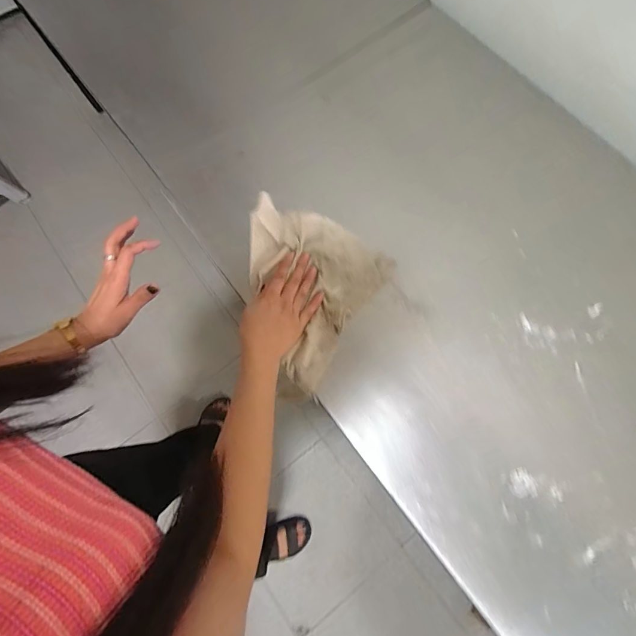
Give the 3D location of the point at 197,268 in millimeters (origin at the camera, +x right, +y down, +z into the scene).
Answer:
(-425, -174, 1266)

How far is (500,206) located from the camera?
1.887 feet

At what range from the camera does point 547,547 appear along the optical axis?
453mm

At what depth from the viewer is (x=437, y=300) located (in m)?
0.54

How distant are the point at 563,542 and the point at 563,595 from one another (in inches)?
2.12

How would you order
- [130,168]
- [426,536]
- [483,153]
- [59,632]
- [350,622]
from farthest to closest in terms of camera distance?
[130,168] > [350,622] > [483,153] > [426,536] > [59,632]

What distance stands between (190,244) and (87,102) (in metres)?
1.20

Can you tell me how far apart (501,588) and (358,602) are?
91.2cm

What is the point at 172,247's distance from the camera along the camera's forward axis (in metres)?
1.22

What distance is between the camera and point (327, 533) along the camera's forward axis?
1.22m

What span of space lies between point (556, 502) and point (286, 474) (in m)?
0.91

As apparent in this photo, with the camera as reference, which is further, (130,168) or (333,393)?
(130,168)

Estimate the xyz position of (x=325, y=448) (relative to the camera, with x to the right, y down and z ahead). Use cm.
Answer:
(2.1, 43.2, 125.1)

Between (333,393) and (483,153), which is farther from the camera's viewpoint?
(483,153)

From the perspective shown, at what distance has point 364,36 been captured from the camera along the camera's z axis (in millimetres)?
642

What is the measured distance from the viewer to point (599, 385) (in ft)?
1.64

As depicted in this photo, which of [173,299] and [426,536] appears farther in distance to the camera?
[173,299]

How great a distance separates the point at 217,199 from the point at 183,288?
71.0 centimetres

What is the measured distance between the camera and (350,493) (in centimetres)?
124.4

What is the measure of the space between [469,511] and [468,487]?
2.6 cm

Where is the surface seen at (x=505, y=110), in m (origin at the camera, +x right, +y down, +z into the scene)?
(0.296, -0.331, 0.581)

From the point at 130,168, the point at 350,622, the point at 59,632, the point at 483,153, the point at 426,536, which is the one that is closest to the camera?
the point at 59,632

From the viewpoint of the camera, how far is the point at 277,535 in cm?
117.1
